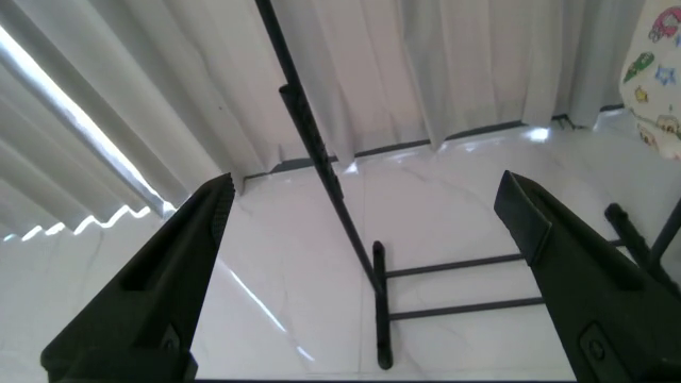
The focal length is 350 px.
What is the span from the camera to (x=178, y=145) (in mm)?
1452

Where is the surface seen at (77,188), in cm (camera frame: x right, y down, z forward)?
(-126.7, -3.3, 165.5)

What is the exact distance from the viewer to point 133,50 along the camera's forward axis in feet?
3.797

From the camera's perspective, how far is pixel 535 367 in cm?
81.4

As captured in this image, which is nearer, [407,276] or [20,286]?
[407,276]

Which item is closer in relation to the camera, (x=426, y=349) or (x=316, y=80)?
(x=426, y=349)

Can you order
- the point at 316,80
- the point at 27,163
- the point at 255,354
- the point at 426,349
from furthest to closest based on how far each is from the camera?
the point at 27,163 → the point at 316,80 → the point at 255,354 → the point at 426,349

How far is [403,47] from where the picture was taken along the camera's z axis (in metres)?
1.196

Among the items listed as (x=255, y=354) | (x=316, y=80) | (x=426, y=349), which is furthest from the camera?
(x=316, y=80)

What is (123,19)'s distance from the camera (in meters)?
1.119

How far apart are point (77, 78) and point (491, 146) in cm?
159.0

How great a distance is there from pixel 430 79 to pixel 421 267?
2.284ft

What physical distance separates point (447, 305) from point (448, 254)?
0.565ft

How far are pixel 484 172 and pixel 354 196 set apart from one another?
49.9 centimetres

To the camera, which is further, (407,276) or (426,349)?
(407,276)

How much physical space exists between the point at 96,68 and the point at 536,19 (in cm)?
152.2

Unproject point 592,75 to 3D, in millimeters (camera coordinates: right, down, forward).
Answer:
(854, -405, 1132)

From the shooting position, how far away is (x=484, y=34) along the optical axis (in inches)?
46.01

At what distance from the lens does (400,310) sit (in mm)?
1010

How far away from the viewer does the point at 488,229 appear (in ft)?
3.630

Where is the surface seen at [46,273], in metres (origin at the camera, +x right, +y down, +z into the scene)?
(-1.391, 0.374, 1.624)

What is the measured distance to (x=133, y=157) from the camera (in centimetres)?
147.6

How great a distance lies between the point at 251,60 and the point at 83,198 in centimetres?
116.1
